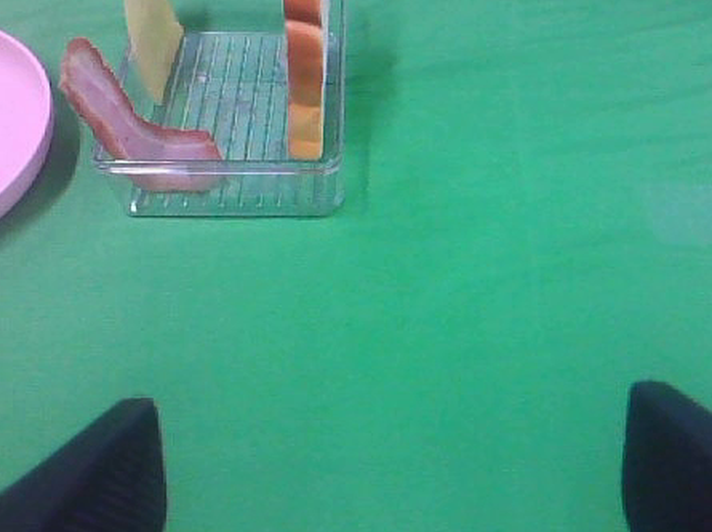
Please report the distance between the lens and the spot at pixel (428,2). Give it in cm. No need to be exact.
59
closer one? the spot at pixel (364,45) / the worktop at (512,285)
worktop at (512,285)
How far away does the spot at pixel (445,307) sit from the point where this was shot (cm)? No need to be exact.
42
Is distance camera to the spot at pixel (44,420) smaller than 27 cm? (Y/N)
N.
